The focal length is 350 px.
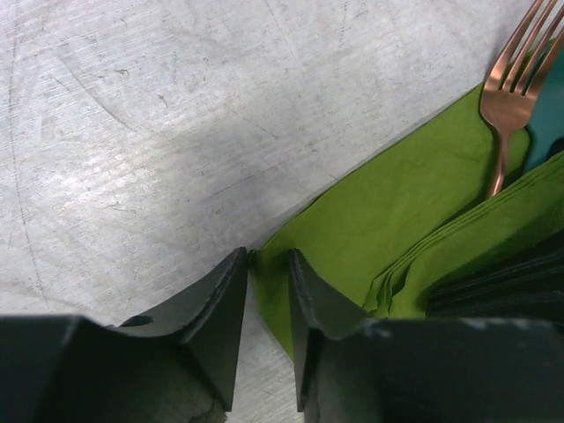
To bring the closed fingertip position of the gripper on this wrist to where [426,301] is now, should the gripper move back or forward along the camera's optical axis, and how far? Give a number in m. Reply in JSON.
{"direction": "forward", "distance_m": 0.020}

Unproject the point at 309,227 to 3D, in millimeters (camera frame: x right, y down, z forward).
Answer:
(13, 6, 155)

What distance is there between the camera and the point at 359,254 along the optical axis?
0.162 meters

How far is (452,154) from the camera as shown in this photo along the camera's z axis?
0.535ft

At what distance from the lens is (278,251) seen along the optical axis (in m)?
0.154

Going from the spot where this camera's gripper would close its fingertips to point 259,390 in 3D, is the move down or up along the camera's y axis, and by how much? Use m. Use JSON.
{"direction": "down", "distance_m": 0.067}

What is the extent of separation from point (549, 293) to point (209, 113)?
143mm

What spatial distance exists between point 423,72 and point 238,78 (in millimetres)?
84

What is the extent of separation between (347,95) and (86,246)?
12.6cm

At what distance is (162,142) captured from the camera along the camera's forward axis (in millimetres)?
139

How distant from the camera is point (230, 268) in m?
0.117

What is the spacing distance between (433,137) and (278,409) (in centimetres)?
15.0

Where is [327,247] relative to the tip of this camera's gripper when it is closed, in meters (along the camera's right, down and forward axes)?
(0.026, -0.003, 0.009)

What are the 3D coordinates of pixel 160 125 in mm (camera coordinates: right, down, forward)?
(-48, -36, 138)

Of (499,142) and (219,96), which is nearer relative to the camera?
(219,96)

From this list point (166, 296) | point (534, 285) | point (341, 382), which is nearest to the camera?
point (341, 382)

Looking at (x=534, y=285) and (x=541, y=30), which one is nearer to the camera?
(x=534, y=285)

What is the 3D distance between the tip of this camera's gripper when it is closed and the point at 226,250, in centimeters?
1.8

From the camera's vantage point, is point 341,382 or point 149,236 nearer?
point 341,382

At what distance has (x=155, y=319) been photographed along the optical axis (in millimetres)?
75

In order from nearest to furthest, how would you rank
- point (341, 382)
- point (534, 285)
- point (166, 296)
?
point (341, 382) → point (534, 285) → point (166, 296)

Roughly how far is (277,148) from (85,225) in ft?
0.275

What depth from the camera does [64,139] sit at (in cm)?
13.2

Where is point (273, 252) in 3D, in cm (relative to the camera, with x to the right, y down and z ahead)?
(-0.3, 1.6, 15.3)

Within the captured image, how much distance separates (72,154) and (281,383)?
0.450 feet

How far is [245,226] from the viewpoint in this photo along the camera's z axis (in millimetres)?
151

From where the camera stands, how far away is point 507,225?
0.530 ft
